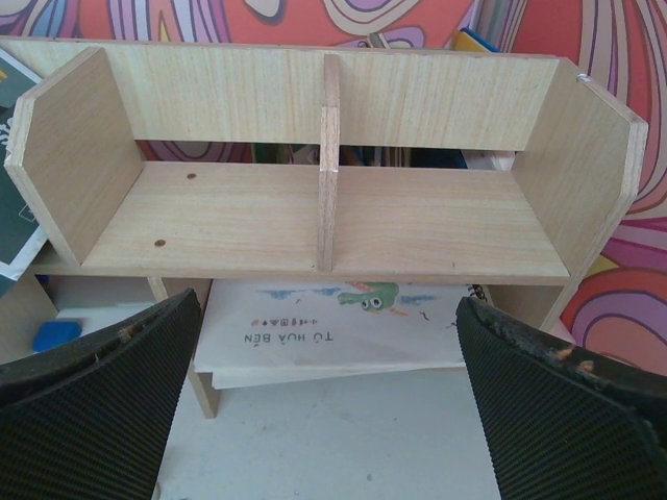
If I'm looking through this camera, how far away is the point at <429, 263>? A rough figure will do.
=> 0.31 metres.
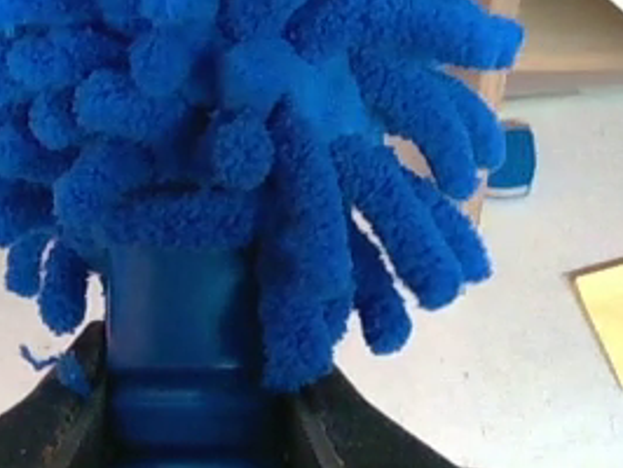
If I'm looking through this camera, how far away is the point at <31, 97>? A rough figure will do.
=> 0.12 metres.
